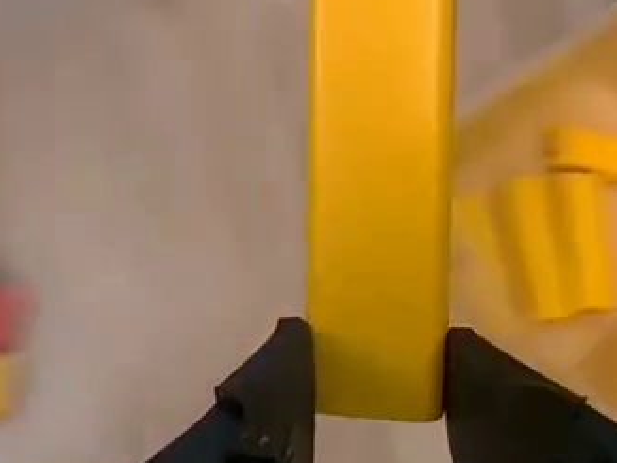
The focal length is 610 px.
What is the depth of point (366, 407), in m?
0.100
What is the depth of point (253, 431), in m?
0.068
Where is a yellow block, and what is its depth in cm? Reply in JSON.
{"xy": [383, 2], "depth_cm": 9.5}
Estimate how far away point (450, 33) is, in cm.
9.5
